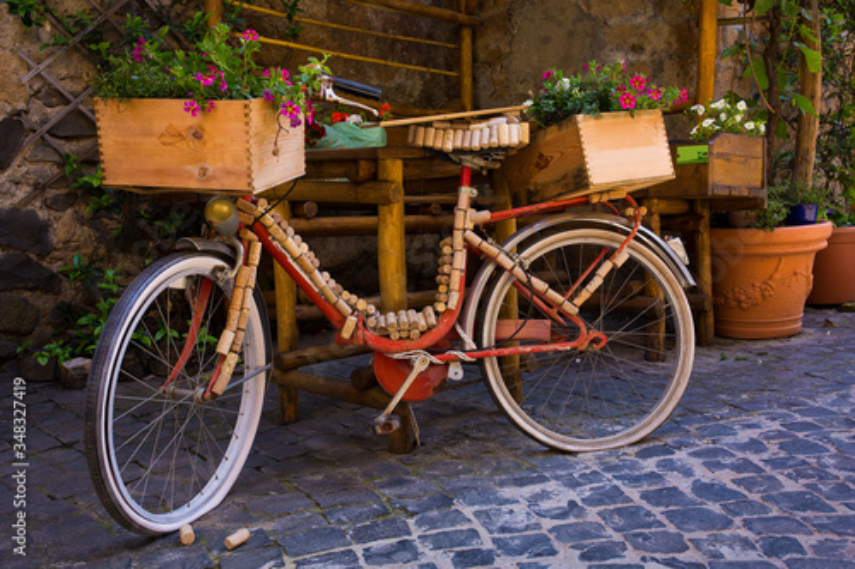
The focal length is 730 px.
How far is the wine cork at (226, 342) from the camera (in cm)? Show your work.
Opposite edges: (229, 330), (220, 354)
Actual span ≈ 7.2 cm
Apparent span = √((229 - 220)² + (354 - 330)²) = 26 px
Depth = focal length × actual span / apparent span = 730 × 7.2 / 26 = 202.2 cm
